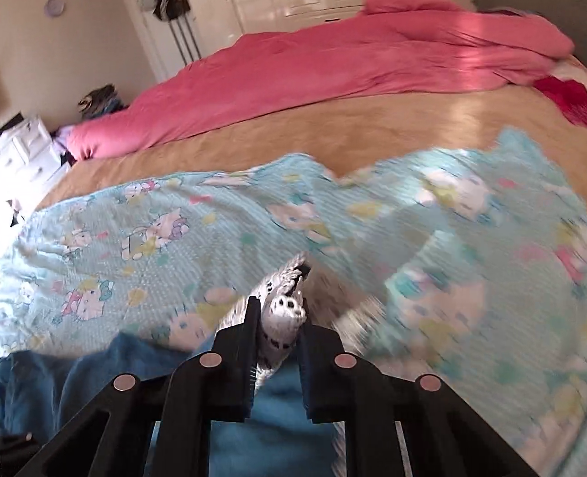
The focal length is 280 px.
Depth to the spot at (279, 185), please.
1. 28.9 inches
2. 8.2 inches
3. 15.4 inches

3

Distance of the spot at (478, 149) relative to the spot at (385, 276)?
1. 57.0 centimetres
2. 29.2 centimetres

2

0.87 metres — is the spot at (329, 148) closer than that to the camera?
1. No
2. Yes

2

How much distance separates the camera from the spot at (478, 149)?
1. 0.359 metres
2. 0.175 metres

1

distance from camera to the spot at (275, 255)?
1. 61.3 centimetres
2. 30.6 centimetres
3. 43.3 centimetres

2

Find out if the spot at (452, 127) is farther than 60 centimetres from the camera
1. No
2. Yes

1

